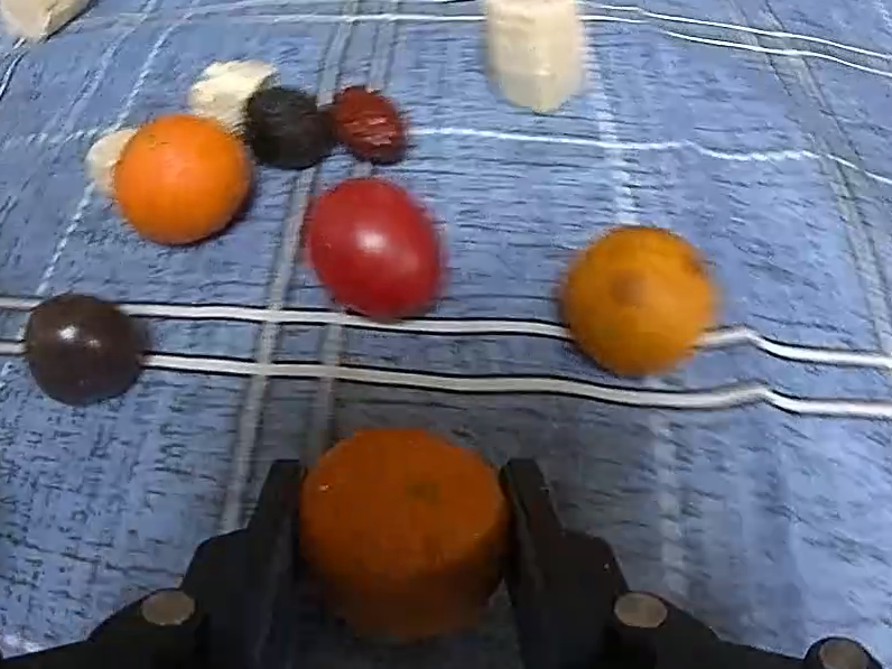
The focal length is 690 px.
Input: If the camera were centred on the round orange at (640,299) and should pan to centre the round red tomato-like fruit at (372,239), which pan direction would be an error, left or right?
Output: Right.
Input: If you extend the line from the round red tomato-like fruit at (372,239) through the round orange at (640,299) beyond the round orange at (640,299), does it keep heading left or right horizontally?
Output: Right.
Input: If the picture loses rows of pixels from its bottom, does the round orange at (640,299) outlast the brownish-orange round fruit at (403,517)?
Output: Yes.
